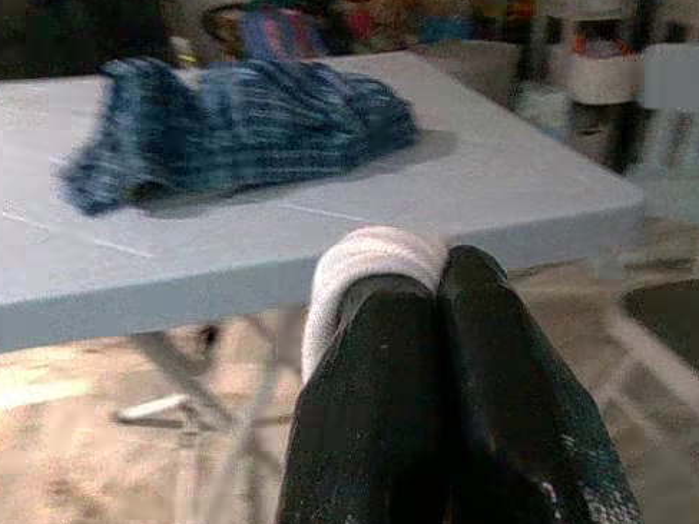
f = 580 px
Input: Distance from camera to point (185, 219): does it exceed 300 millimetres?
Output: Yes
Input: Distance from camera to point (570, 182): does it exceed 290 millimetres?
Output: Yes
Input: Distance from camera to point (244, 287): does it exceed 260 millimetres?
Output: Yes
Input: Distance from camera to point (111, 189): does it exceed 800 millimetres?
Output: No
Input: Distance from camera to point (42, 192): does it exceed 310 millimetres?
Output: Yes
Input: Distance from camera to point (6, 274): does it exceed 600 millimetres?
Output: No
